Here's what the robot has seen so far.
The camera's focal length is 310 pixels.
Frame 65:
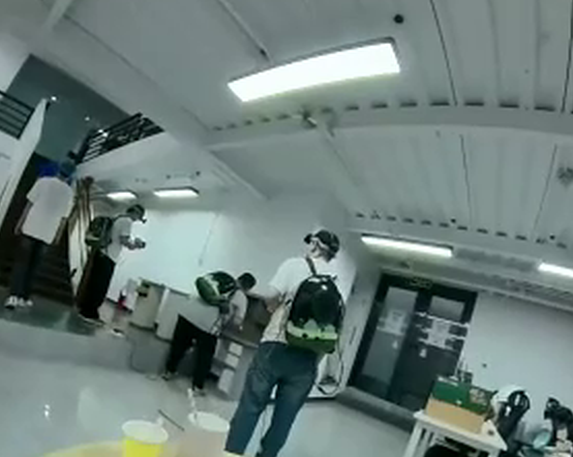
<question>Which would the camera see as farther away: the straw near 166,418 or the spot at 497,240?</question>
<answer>spot at 497,240</answer>
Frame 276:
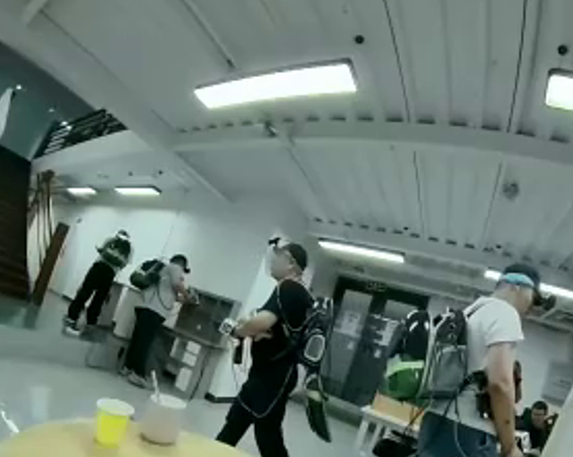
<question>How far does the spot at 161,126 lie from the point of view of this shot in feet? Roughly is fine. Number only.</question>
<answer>13</answer>
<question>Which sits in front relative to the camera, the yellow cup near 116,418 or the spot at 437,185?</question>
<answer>yellow cup near 116,418</answer>
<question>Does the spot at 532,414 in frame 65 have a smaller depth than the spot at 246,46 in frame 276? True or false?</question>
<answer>false</answer>
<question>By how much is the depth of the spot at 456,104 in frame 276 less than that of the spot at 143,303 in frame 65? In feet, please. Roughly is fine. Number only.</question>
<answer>9</answer>
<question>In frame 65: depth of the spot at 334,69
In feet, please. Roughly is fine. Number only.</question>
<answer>6</answer>
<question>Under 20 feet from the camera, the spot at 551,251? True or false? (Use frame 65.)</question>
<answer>true</answer>
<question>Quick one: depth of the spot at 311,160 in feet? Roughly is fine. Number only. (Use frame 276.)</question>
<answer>12</answer>
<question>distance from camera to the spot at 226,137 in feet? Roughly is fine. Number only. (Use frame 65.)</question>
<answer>13</answer>
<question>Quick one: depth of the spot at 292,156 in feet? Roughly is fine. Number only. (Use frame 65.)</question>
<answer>13</answer>
